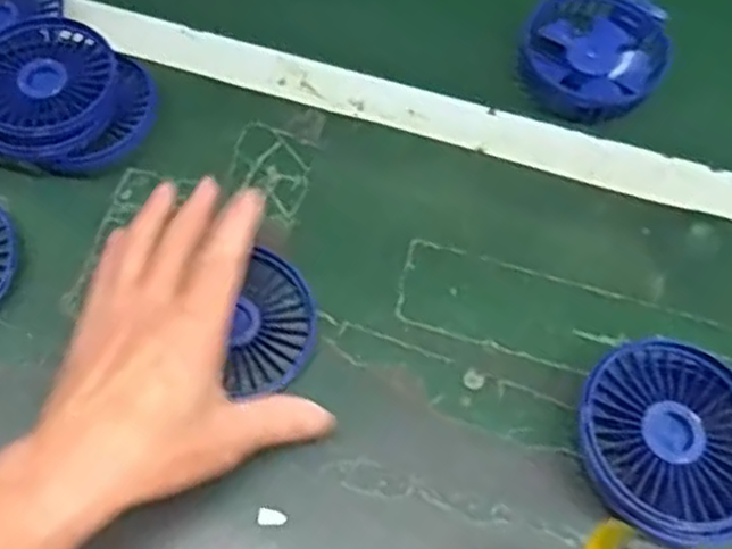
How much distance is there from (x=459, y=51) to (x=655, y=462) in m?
0.611

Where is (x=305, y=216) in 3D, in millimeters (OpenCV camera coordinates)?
(-37, -34, 487)

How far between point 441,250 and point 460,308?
36 mm

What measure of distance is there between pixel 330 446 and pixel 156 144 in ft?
0.680

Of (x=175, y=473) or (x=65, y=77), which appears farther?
(x=65, y=77)

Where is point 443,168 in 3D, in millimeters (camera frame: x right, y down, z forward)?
(43, -63, 504)

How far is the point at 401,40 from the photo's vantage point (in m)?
0.915

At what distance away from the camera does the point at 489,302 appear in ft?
1.557

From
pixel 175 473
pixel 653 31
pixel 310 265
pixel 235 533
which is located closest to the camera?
pixel 175 473

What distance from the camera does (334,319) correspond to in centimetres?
46.0

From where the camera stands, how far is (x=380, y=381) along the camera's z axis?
45.1 centimetres

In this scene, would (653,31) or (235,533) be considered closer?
(235,533)

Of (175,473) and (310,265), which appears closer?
(175,473)

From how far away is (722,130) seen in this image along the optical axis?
35.33 inches

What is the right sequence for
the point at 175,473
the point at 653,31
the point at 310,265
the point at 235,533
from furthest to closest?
1. the point at 653,31
2. the point at 310,265
3. the point at 235,533
4. the point at 175,473

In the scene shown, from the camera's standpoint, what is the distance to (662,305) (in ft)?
1.578

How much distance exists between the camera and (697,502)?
0.409 meters

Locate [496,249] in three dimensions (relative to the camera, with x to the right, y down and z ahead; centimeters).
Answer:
(7.0, -1.5, 48.6)

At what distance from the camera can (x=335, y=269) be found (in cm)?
47.6

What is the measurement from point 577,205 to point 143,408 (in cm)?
27.9

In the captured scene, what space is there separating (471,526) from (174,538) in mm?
144

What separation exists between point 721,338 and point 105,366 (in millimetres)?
321

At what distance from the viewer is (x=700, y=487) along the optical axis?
1.353ft
